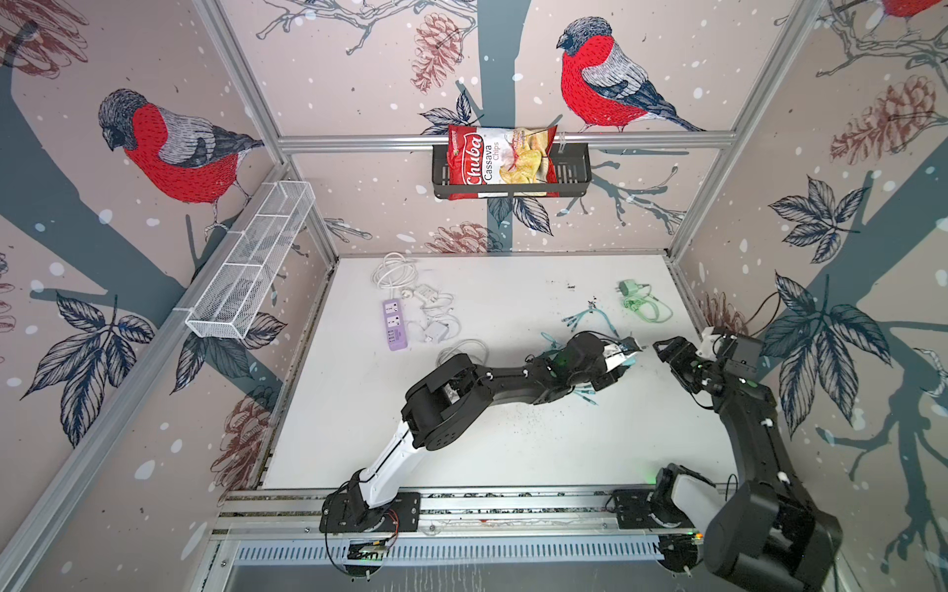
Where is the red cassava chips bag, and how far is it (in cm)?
(477, 155), 91.1 cm
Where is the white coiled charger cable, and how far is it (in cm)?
(400, 273), 119.1 cm
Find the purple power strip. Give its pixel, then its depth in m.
(395, 324), 1.030 m
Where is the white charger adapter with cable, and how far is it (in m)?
(439, 323), 1.048 m
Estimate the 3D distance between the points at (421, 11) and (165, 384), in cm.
90.0
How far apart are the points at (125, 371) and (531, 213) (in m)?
1.025
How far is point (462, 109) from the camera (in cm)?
93.5
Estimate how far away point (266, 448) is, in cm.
87.8
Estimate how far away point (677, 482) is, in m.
0.643
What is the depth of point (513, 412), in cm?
88.5
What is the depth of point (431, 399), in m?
0.542
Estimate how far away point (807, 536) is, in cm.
38.9
